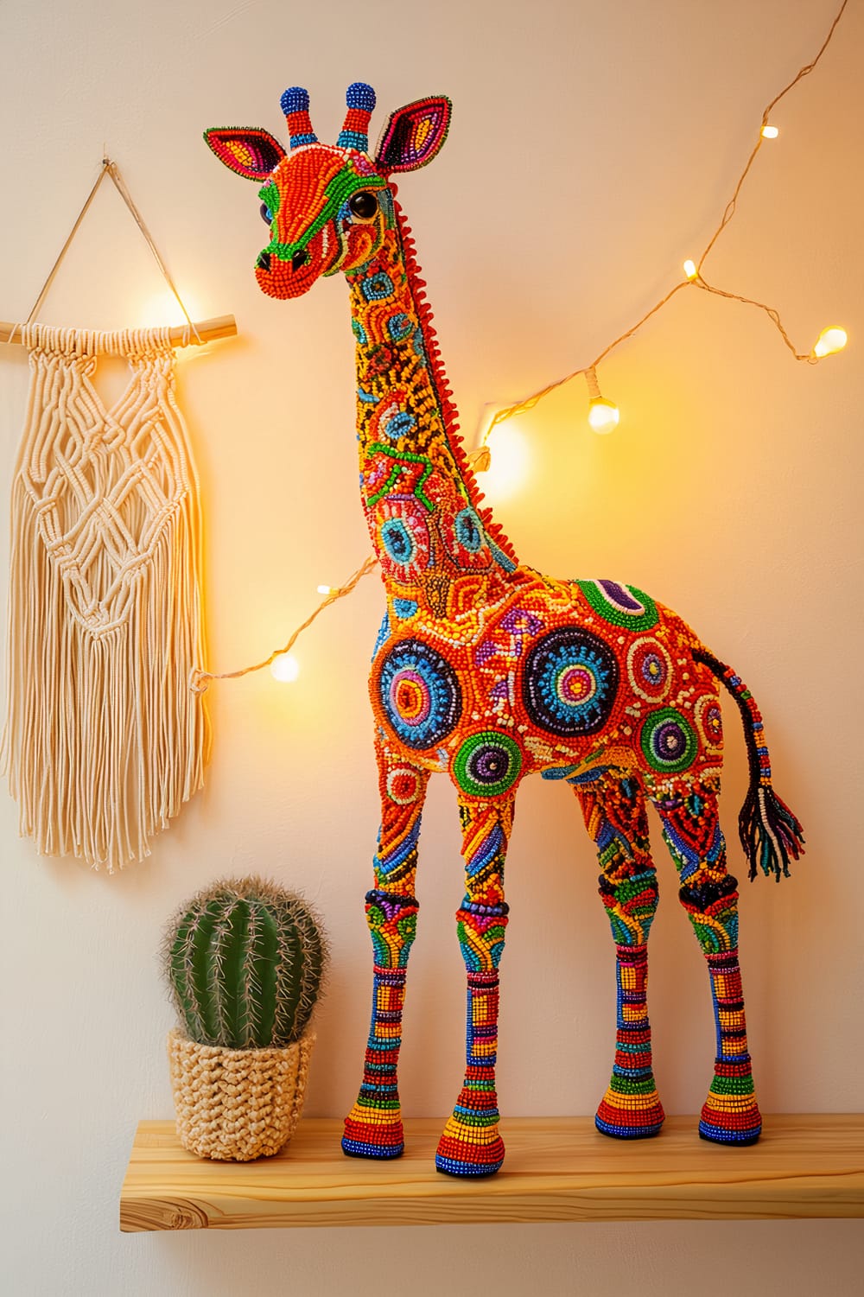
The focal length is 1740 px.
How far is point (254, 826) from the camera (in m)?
1.07
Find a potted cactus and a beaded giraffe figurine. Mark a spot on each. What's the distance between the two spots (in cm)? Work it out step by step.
Potted cactus: pixel (243, 1016), depth ~ 95.1 cm
Beaded giraffe figurine: pixel (501, 675), depth ~ 93.5 cm
Gap across the image ~ 23.3 cm
Depth gap = 95.1 - 93.5 = 1.6 cm
Distance = sqrt(gap across the image**2 + depth gap**2) = sqrt(23.3**2 + 1.6**2) = 23.4 cm
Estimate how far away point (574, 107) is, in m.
1.12
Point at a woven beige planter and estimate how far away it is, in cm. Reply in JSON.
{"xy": [237, 1096], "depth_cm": 95.4}
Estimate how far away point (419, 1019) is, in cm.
105.4
